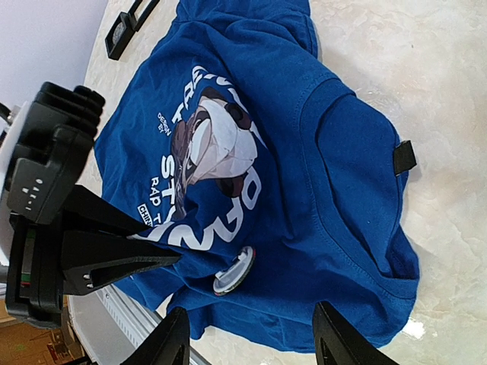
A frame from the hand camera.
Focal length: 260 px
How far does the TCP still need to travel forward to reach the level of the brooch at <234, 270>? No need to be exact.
Roughly 6 centimeters.
